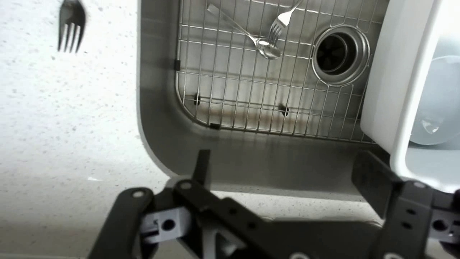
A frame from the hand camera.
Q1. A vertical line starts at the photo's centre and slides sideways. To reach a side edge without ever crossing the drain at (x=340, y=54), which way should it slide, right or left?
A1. left

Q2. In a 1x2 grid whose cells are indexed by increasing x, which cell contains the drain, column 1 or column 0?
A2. column 1

